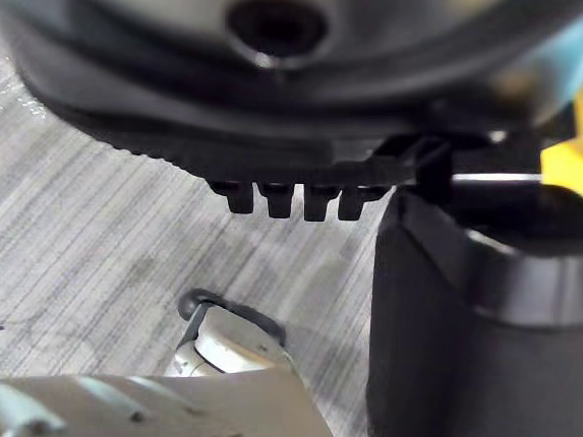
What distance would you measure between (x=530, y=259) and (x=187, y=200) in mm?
604

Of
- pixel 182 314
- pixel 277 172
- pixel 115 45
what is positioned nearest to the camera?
pixel 115 45

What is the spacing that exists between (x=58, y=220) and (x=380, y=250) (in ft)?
2.228

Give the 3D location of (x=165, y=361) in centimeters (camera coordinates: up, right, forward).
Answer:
(-26.0, -22.8, 55.2)

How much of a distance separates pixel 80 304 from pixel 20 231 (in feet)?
0.576

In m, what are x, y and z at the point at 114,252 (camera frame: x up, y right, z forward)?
(-0.064, -0.327, 0.576)

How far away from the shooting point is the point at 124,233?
0.581m

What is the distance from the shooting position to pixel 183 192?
59.8cm

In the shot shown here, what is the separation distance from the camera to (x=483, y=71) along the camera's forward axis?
1.74 inches

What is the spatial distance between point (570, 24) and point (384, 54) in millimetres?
23

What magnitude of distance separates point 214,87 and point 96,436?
168 millimetres

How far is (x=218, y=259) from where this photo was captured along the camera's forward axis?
585mm

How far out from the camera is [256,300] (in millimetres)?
577

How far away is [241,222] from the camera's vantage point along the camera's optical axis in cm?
59.8

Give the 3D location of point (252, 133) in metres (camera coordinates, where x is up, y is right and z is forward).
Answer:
(0.015, -0.007, 0.055)

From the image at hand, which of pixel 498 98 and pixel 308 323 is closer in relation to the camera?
pixel 498 98

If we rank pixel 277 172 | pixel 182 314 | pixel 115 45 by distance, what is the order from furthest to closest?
pixel 182 314 > pixel 277 172 > pixel 115 45

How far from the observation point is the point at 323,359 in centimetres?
56.7

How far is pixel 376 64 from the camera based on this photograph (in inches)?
1.79

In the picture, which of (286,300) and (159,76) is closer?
(159,76)

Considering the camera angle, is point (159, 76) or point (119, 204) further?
point (119, 204)

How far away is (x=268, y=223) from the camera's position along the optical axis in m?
0.600
